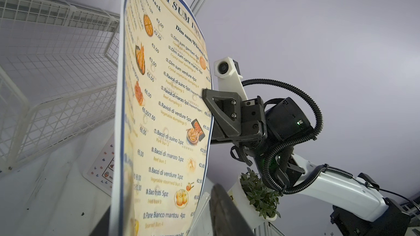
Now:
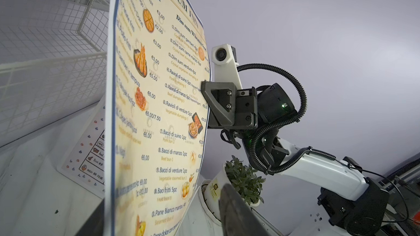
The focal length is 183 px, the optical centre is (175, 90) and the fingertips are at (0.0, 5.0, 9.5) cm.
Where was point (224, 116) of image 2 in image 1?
[229, 125]
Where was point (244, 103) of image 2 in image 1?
[250, 112]
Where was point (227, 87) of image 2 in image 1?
[231, 96]
